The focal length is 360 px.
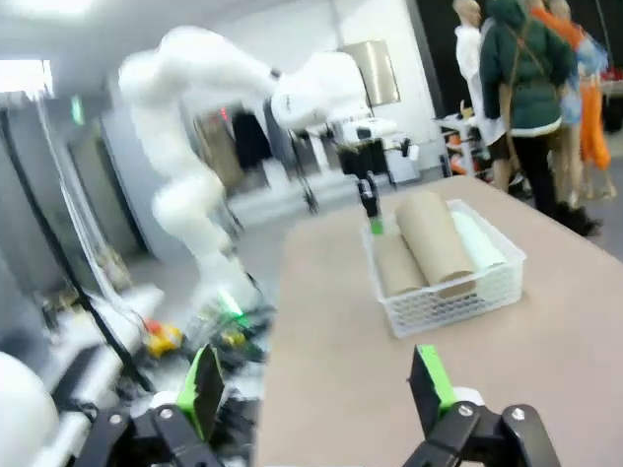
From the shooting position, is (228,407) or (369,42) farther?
(369,42)

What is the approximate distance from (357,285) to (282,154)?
341.8 cm

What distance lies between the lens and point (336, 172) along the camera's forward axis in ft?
13.070

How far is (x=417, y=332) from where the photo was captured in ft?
1.547

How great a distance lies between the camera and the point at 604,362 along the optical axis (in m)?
0.285

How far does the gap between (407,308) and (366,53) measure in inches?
144.19

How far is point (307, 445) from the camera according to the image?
0.355m

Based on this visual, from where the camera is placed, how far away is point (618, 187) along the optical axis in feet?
7.057

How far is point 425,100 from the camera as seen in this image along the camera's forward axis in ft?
11.900

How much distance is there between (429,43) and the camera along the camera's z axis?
3353 mm

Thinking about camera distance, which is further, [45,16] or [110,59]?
[110,59]

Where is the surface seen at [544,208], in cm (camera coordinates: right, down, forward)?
(134.4, -15.6, 176.3)

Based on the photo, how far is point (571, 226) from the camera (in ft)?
6.123

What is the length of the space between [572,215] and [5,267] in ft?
12.854

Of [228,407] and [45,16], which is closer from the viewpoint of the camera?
[228,407]

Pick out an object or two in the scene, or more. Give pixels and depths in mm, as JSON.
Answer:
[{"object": "basket", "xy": [445, 298], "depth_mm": 440}]

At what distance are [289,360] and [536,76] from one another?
6.014 feet

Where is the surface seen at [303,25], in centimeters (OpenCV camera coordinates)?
(-9.2, -223.8, 340.0)
